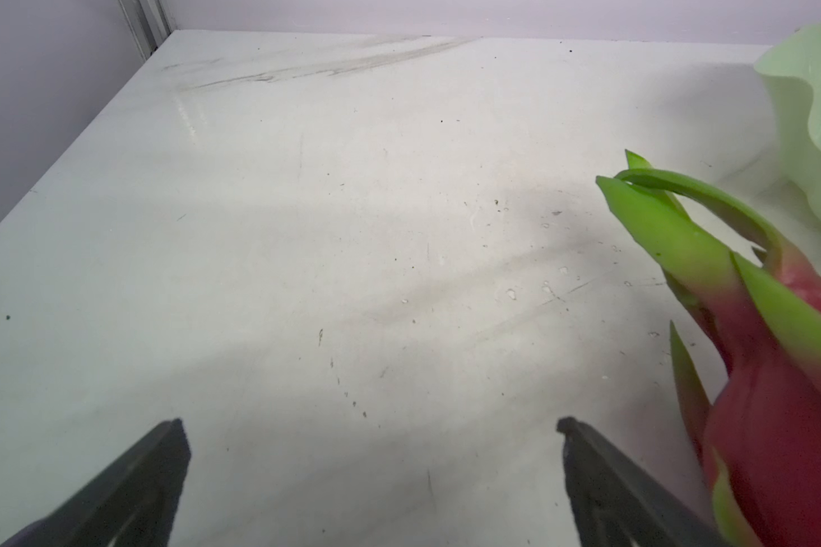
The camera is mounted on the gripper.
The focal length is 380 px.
Operator: Does the end effector need a leftward or rightward shift to align with the dragon fruit?
Robot: right
Operator: Tell me how far into the scene the dragon fruit sits, measured from the camera. Answer in centimetres. Number only.
Robot: 9.3
